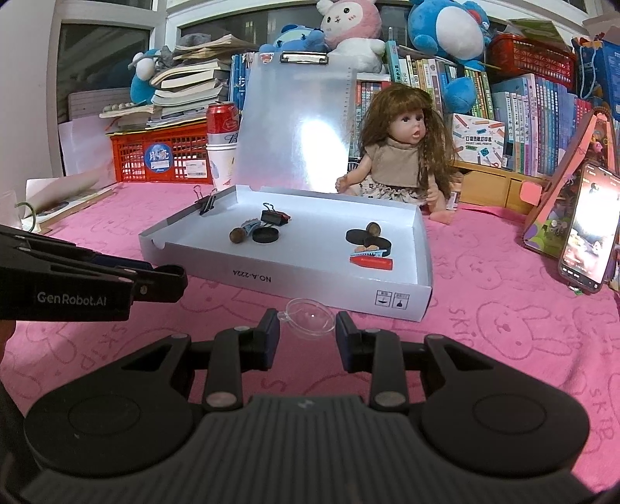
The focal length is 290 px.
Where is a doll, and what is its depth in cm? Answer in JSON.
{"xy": [405, 165], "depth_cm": 46.0}
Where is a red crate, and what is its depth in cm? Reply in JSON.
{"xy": [186, 140], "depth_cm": 60.1}
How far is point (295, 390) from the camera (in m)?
0.164
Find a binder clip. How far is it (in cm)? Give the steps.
Position in the image: (270, 216)
Edges: (263, 210), (285, 224)
Size in pixels = sqrt((285 - 263)**2 + (224 - 210)**2) = 26 px
Physical size ~ 3.7 cm
Distance from the camera = focal length * physical size / size in pixels = 290 * 3.7 / 26 = 41.3 cm
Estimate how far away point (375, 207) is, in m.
0.414
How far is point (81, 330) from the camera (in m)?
0.188
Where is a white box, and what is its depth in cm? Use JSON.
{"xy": [261, 264], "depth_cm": 23.9}
